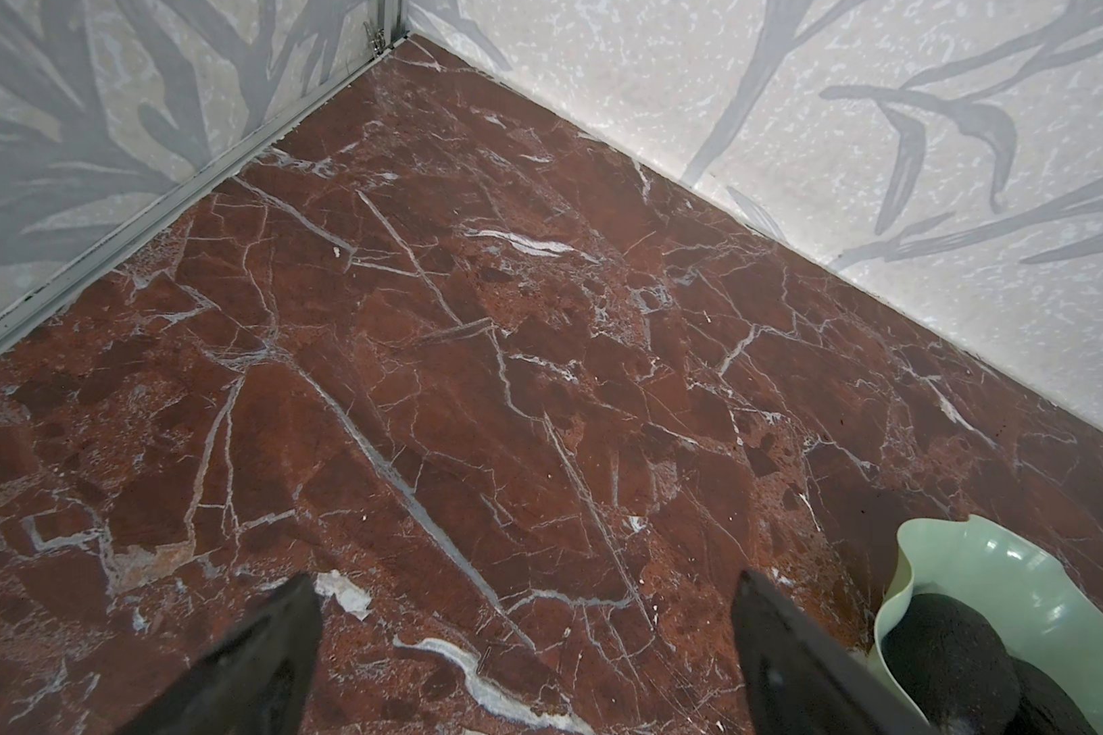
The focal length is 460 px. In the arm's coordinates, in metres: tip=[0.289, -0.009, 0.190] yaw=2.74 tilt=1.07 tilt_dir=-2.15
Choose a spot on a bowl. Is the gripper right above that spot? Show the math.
Bowl: pixel (1014, 590)
Going straight down, the gripper lands at: (412, 635)
Offset right in the image: about 0.406 m
Offset up in the image: about 0.025 m
Image right, in the arm's axes = (cos(yaw), sin(yaw)) = (cos(2.74), sin(2.74)) = (-0.920, 0.391)
Image up, in the arm's axes = (-sin(yaw), cos(yaw)) = (-0.391, -0.920)
Move = offset right * image right + offset up * image up = 0.406 * (-0.920, 0.391) + 0.025 * (-0.391, -0.920) = (-0.383, 0.136) m
New position = tip + move = (0.289, -0.009) + (-0.383, 0.136) = (-0.094, 0.127) m
Distance to move = sqrt((-0.383)^2 + 0.136^2) = 0.406 m
Lined up (within 0.02 m)? 0.406 >= 0.02, so no
